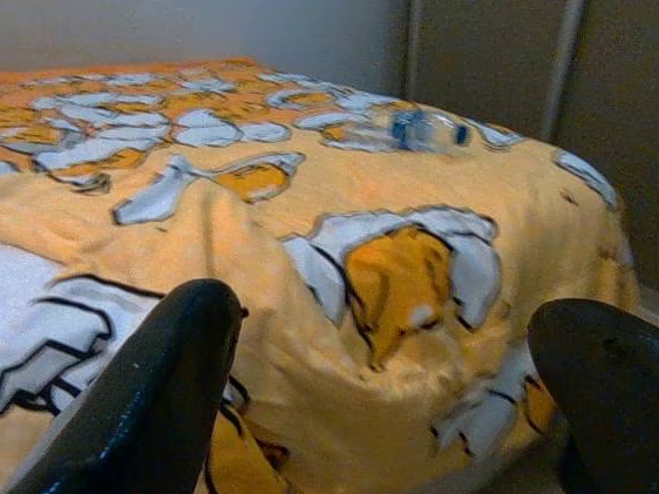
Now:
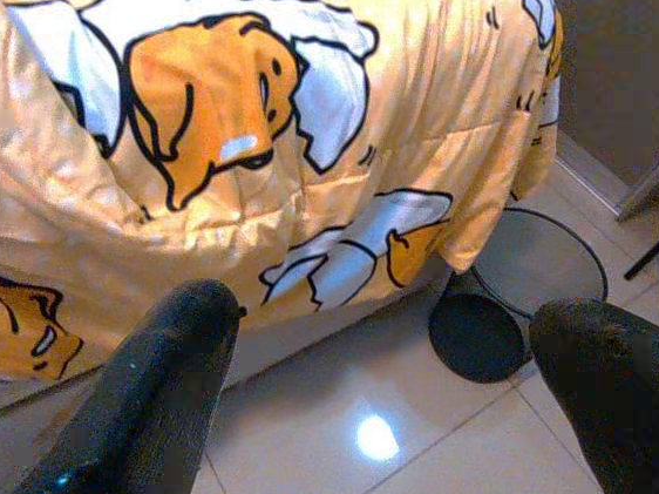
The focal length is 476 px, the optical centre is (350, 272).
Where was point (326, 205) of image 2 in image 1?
[479, 358]
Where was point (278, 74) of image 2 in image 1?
[439, 260]
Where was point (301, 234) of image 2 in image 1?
[463, 384]
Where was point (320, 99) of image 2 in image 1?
[466, 273]
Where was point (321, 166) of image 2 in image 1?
[472, 325]
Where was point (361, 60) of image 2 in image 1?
[489, 242]
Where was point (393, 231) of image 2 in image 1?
[528, 378]
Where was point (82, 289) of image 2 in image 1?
[304, 446]
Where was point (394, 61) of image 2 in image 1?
[511, 240]
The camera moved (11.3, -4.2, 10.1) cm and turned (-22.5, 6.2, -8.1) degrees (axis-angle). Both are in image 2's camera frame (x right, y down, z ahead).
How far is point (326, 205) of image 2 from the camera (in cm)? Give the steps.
Same point in image 1: (479, 358)
Lens distortion: small
Without the rotation = (479, 358) rotated by (22.5, -6.2, 8.1) degrees = (425, 183)
Shift in x = 425 - 326 = 99 px
Pixels from centre = 425 - 350 = 75 px
Depth = (focal length × move right - pixels from centre × move ahead) / shift = (476 × 11.3 - 75 × 10.1) / 99 = (5378.8 - 757.5) / 99 = 4621.3 / 99 = 46.7 cm
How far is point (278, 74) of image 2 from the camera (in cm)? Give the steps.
Same point in image 1: (439, 260)
Lens distortion: small
Without the rotation = (439, 260) rotated by (22.5, -6.2, 8.1) degrees = (406, 73)
Shift in x = 406 - 278 = 128 px
Pixels from centre = 406 - 350 = 56 px
Depth = (focal length × move right - pixels from centre × move ahead) / shift = (476 × 11.3 - 56 × 10.1) / 128 = (5378.8 - 565.6) / 128 = 4813.2 / 128 = 37.6 cm
